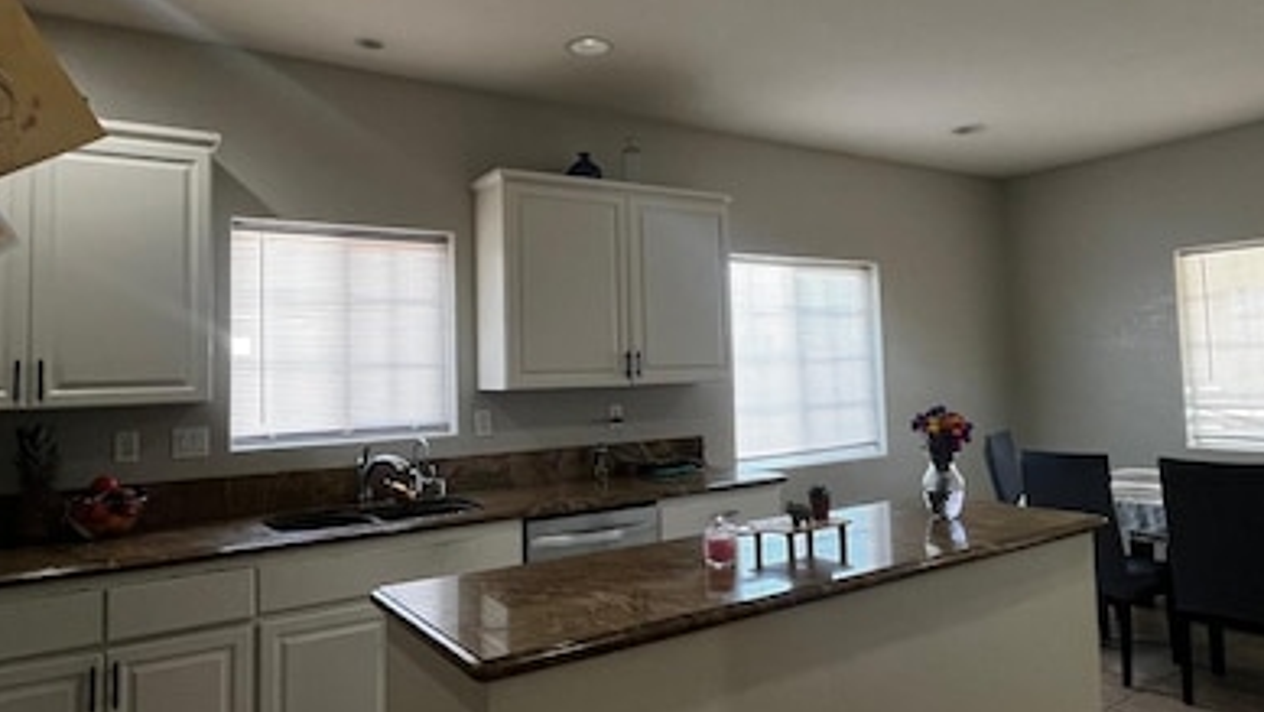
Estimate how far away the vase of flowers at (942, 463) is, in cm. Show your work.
Opposite edges: (943, 406), (943, 520)
Real size ≈ 34.3 cm
Size in the image = 520 - 406 = 114 px
Focal length ≈ 870 px
Depth = focal length * real size / size in the image = 870 * 34.3 / 114 = 261.8 cm
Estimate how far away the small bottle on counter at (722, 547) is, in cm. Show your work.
Opposite edges: (719, 515), (719, 588)
Real size ≈ 17.5 cm
Size in the image = 588 - 515 = 73 px
Depth = focal length * real size / size in the image = 870 * 17.5 / 73 = 208.6 cm
